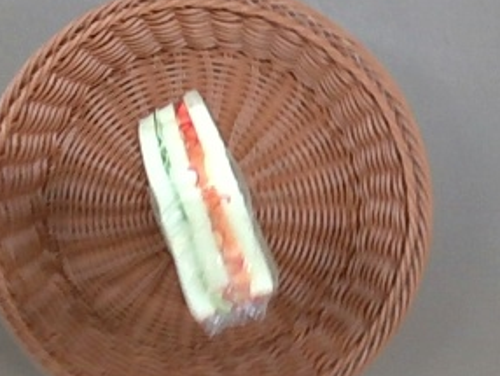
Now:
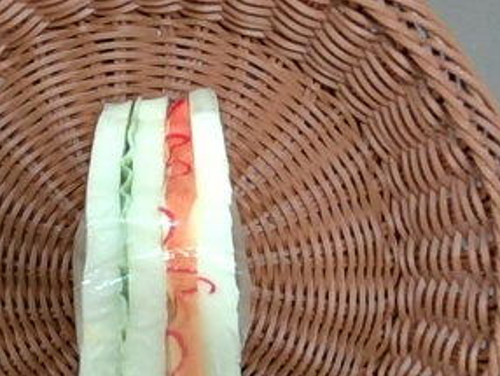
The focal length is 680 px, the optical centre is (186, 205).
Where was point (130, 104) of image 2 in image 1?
[152, 115]
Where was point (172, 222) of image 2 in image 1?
[197, 173]
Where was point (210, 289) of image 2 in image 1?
[227, 200]
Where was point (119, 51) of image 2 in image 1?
[136, 86]
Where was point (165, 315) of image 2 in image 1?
[208, 221]
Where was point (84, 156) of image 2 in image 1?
[138, 154]
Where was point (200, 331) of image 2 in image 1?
[228, 222]
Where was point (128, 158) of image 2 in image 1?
[162, 147]
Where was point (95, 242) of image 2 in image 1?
[160, 198]
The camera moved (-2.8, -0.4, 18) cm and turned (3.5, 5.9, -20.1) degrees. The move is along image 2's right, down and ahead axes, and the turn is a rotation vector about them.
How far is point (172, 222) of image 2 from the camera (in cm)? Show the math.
Same point in image 1: (197, 173)
Lens distortion: small
With the camera's turn undone = (197, 173) rotated by (-3.5, -5.9, 20.1) degrees = (131, 207)
Parallax in x = 131 - 172 = -41 px
Pixels from centre = 131 - 186 = -55 px
Depth = (focal length · move right - pixels from centre · move ahead) / parallax = (680 · (-2.8) - (-55) · 18) / (-41) = (-1904 - (-990)) / (-41) = -914 / (-41) = 22.3 cm
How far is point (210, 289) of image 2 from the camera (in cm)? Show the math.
Same point in image 1: (227, 200)
Lens distortion: small
With the camera's turn undone = (227, 200) rotated by (-3.5, -5.9, 20.1) degrees = (150, 243)
Parallax in x = 150 - 210 = -60 px
Pixels from centre = 150 - 186 = -36 px
Depth = (focal length · move right - pixels from centre · move ahead) / parallax = (680 · (-2.8) - (-36) · 18) / (-60) = (-1904 - (-648)) / (-60) = -1256 / (-60) = 20.9 cm
